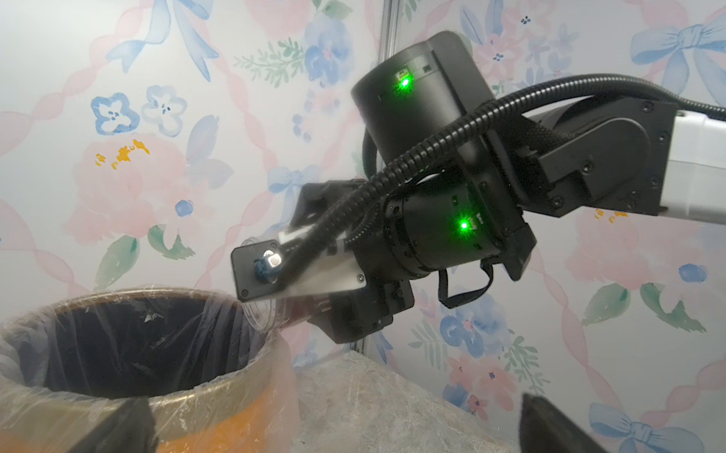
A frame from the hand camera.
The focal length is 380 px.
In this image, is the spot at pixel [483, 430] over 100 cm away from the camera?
no

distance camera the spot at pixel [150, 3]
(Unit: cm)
53.3

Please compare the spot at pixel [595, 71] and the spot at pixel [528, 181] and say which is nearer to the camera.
spot at pixel [528, 181]

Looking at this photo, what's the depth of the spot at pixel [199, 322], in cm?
43.7

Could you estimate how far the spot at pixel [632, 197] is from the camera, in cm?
22.8

